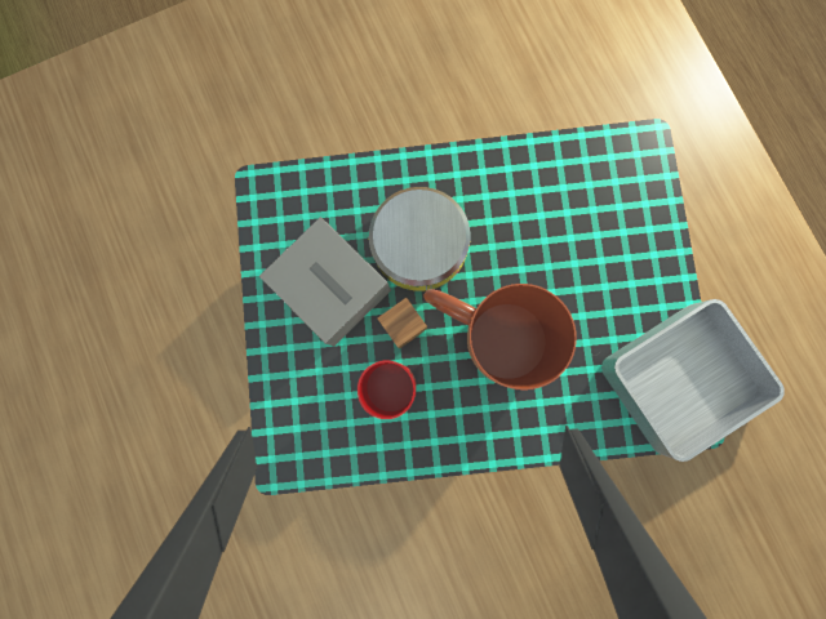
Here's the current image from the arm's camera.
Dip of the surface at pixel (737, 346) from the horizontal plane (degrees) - 89°
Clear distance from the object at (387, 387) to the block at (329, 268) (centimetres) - 3.8 cm
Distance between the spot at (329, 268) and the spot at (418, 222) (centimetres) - 8.3 cm
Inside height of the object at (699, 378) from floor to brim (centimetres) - 2.8 cm
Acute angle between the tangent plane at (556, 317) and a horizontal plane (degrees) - 86°
